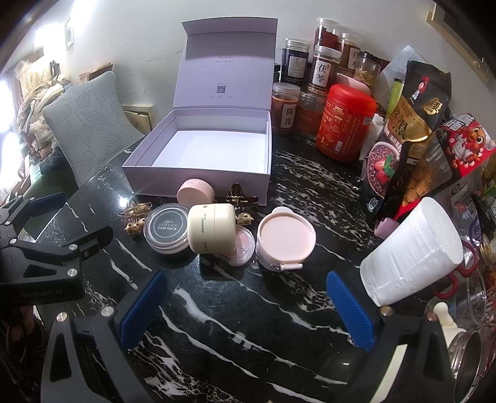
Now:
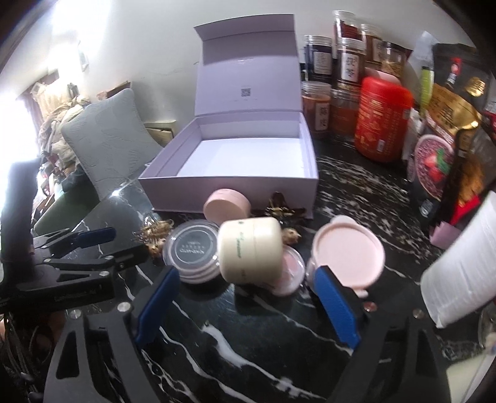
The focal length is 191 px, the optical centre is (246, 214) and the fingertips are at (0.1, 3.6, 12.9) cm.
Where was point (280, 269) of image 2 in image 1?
[233, 245]
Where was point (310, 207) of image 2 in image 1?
[264, 196]
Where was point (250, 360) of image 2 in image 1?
[212, 317]
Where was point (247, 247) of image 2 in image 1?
[209, 226]
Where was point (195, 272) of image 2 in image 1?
[169, 244]
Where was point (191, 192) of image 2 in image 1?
[166, 180]
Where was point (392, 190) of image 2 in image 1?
[343, 186]
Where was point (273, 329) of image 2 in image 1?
[229, 292]
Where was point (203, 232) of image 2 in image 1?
[176, 214]
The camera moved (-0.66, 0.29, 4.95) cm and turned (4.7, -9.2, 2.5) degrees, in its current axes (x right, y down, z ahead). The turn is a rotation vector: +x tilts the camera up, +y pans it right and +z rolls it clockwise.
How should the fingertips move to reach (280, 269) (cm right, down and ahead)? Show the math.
Same point in image 1: (233, 245)
Lens distortion: too large to triangulate
Depth by eye ~ 13.3 cm
Right of the camera ~ 2.5 cm
Down from the camera ~ 4.0 cm
Offset = (right, down, depth) - fingertips = (2.5, 4.0, 13.3) - (0.1, 3.6, 12.9) = (2.4, 0.4, 0.4) cm
Would the fingertips close on that exact spot? maybe
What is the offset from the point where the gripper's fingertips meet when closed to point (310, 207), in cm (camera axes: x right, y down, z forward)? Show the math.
Same point in image 1: (264, 196)
Lens distortion: too large to triangulate
Depth by eye ~ 20.9 cm
Right of the camera ~ 7.3 cm
Down from the camera ~ -0.8 cm
Offset = (right, down, depth) - fingertips = (7.3, -0.8, 20.9) - (0.1, 3.6, 12.9) = (7.2, -4.4, 8.0) cm
Would the fingertips close on that exact spot? no
